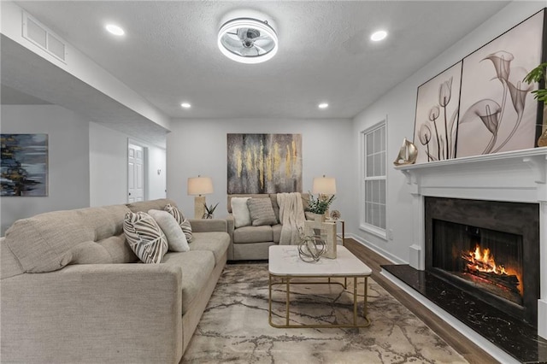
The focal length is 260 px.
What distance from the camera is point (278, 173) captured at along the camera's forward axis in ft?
17.0

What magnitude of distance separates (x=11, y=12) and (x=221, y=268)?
2.88 meters

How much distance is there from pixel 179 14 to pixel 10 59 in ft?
5.25

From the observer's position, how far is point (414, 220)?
3.08 metres

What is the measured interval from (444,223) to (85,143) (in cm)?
562

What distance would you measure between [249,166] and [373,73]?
2.83 m

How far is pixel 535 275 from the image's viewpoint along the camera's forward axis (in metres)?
1.72

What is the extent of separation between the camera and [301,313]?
7.17 feet

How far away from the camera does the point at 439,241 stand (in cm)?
278

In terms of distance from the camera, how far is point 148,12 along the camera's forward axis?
201 cm

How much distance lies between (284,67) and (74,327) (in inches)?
113

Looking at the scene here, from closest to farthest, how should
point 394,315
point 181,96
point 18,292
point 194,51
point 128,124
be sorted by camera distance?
1. point 18,292
2. point 394,315
3. point 194,51
4. point 181,96
5. point 128,124

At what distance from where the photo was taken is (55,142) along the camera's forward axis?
15.0 ft

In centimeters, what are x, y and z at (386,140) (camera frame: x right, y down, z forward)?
(169, -62, 383)

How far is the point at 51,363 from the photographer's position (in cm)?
137

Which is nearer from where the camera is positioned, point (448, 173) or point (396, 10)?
point (396, 10)

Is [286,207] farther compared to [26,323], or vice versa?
[286,207]

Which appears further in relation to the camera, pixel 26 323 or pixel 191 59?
pixel 191 59

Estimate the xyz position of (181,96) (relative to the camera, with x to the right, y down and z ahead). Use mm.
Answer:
(-1413, -1308, 3957)

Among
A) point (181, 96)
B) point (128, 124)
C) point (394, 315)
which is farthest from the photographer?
point (128, 124)

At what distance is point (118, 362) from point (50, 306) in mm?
469

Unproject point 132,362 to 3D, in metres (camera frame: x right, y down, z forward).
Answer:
(-0.75, 0.97, 1.38)

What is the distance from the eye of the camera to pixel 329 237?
229 cm
